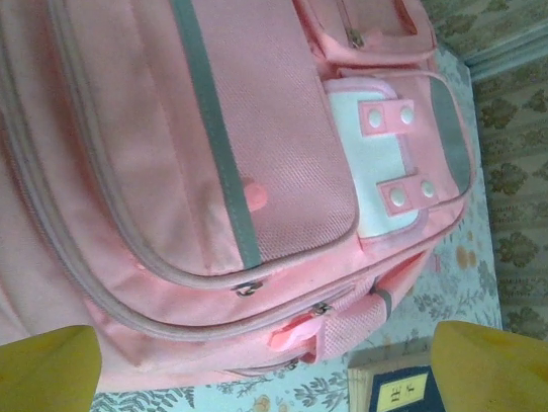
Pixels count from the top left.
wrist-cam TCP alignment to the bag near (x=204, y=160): left 28 mm, up 5 mm
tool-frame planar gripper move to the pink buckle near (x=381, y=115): right 87 mm, up 0 mm
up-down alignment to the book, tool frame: down 310 mm
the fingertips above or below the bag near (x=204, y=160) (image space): below
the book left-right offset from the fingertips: right 145 mm
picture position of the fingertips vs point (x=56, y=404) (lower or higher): higher
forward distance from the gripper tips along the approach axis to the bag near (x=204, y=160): 108 mm
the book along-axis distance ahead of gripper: 216 mm
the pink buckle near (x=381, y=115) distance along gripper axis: 213 mm
